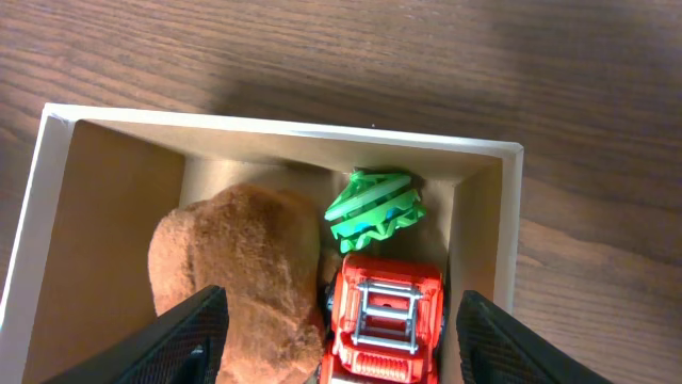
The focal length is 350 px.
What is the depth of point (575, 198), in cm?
20.5
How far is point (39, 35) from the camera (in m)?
0.26
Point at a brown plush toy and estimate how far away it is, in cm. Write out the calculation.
Location: (238, 241)
Endpoints: (152, 289), (315, 282)
Apparent size = √((315 - 152)² + (289 - 282)²) = 163 px
Real size ≈ 7.1 cm
Depth = focal length · real size / apparent size = 350 · 7.1 / 163 = 15.2 cm
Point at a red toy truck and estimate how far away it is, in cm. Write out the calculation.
Location: (387, 291)
Endpoints: (331, 318), (441, 327)
Apparent size = √((441 - 331)² + (327 - 318)²) = 110 px
Real size ≈ 5.0 cm
Depth = focal length · real size / apparent size = 350 · 5.0 / 110 = 15.9 cm
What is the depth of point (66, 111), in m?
0.14
